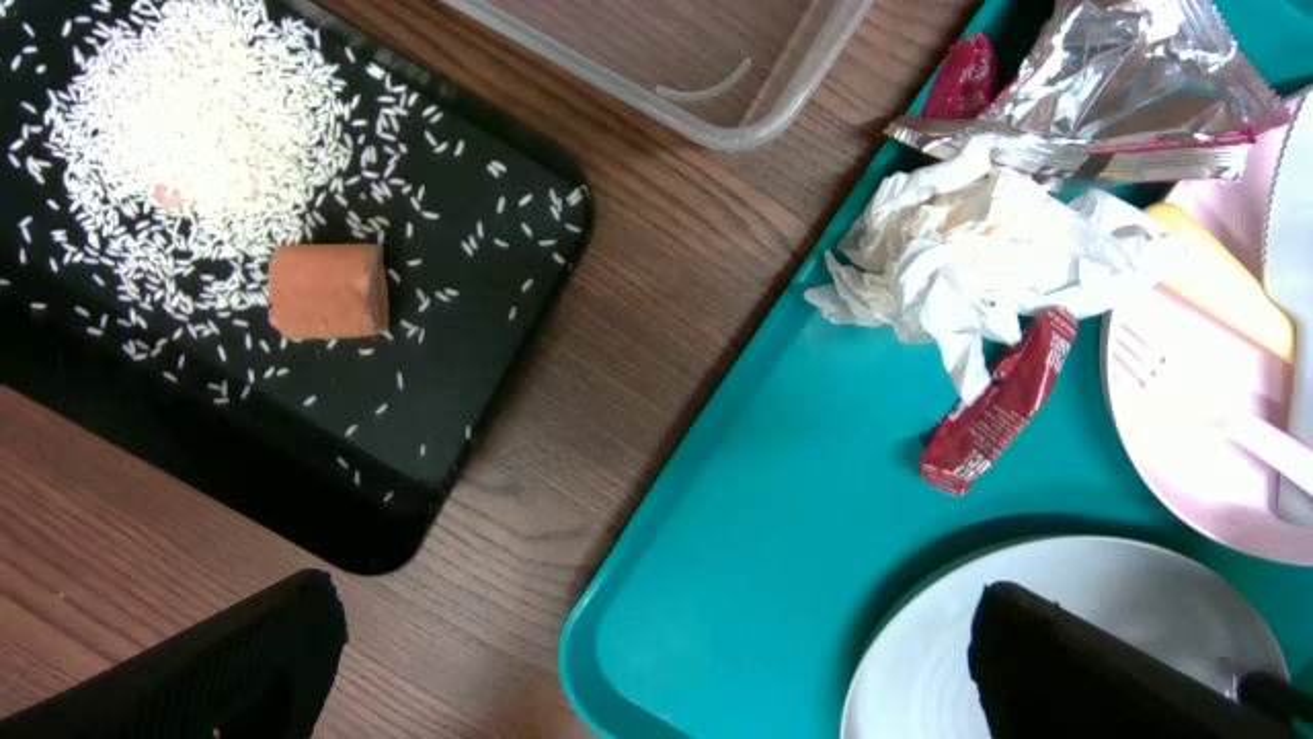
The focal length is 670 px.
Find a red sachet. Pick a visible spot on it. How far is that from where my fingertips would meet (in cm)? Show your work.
Where the fingertips would meet: at (651, 606), depth ≈ 9.5 cm
Red sachet: at (981, 428), depth ≈ 26.2 cm
Forward = object depth − fingertip depth = 26.2 − 9.5 = 16.7 cm
Right of the fingertips ≈ 12.8 cm
Down from the fingertips ≈ -1.1 cm
Distance = √(forward² + right² + down²) = √(16.7² + 12.8² + (-1.1)²) = 21.1 cm
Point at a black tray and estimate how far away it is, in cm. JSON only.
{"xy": [343, 491], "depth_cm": 29.7}
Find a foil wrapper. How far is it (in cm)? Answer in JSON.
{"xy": [1137, 103], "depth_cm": 21.9}
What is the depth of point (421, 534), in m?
0.268
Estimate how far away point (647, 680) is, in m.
0.311
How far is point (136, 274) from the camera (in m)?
0.285
